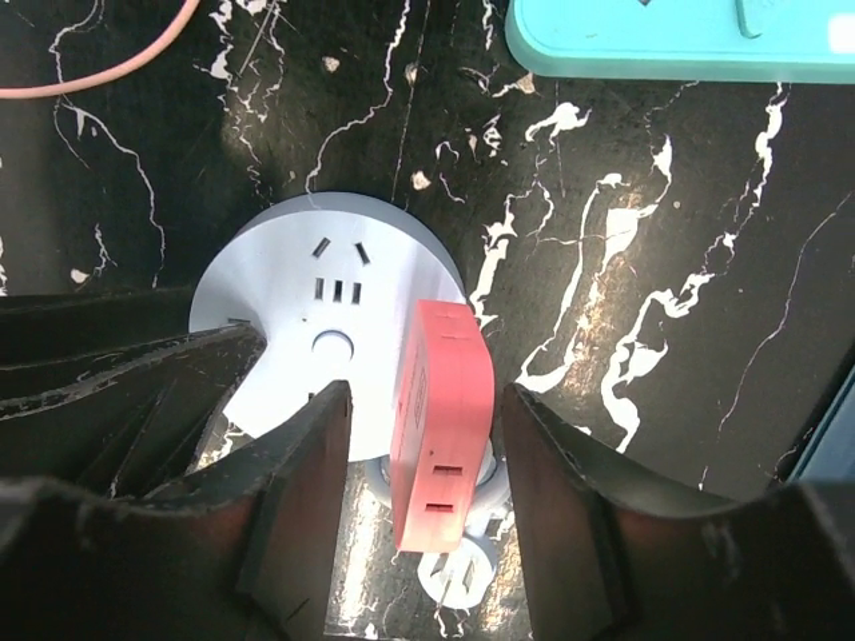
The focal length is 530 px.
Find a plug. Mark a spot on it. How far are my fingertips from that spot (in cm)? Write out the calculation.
Where the fingertips would meet: pixel (426, 394), depth ≈ 14.9 cm
Plug: pixel (440, 414), depth ≈ 12.4 cm
Forward = object depth − fingertip depth = 12.4 − 14.9 = -2.5 cm
Right of the fingertips ≈ 0.4 cm
Down from the fingertips ≈ 0.2 cm
Total distance = √(forward² + right² + down²) = √((-2.5)² + 0.4² + 0.2²) = 2.5 cm
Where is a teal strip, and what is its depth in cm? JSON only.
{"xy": [681, 34], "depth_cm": 14.2}
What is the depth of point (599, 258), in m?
0.209
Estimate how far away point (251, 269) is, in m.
0.172
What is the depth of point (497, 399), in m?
0.233
